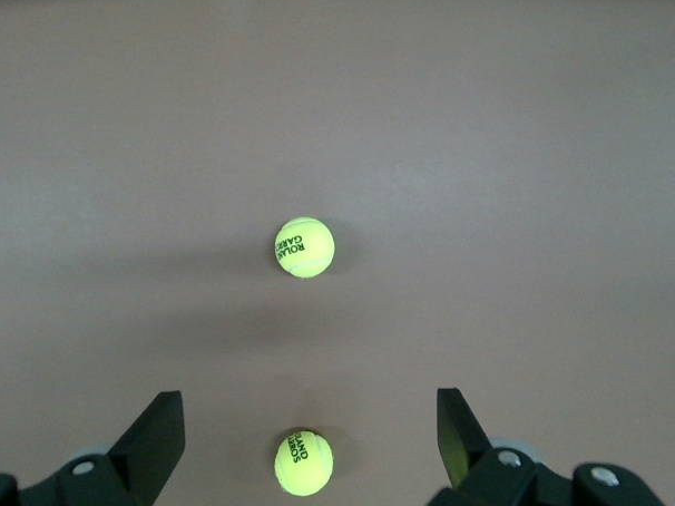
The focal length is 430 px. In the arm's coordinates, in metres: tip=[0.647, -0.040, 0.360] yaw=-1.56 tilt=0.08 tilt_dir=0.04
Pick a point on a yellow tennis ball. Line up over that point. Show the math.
Yellow tennis ball: at (305, 458)
Where the gripper would land: (328, 279)
Gap right in the image ≈ -0.027 m
Gap up in the image ≈ -0.192 m
Image right, in the arm's axes = (cos(yaw), sin(yaw)) = (cos(-1.56), sin(-1.56)) = (0.011, -1.000)
Image up, in the arm's axes = (-sin(yaw), cos(yaw)) = (1.000, 0.011)
Move = gap right · image right + gap up · image up = -0.027 · (0.011, -1.000) + (-0.192) · (1.000, 0.011) = (-0.192, 0.025) m
Target = tip + move = (0.647, -0.040) + (-0.192, 0.025) = (0.455, -0.015) m
Length of the move = √((-0.192)² + 0.025²) = 0.194 m
Lined up already (within 0.02 m)? 0.194 ≥ 0.02, so no
